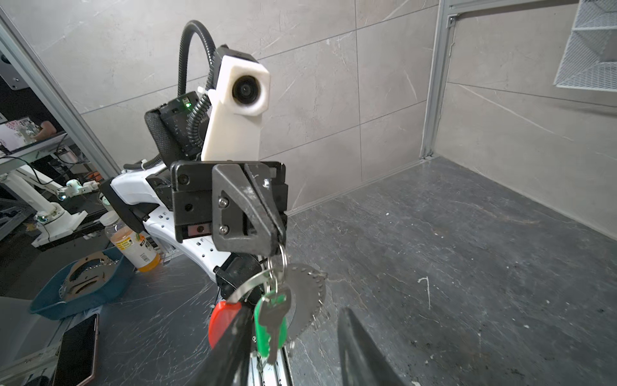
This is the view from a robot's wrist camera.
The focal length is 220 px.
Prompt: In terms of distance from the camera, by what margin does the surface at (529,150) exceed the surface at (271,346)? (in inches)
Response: 17.7

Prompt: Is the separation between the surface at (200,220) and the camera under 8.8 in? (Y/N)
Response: Y

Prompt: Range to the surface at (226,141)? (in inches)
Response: 6.9

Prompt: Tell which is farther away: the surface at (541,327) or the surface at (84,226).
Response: surface at (84,226)

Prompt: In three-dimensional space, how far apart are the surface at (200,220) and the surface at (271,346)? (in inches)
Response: 4.0

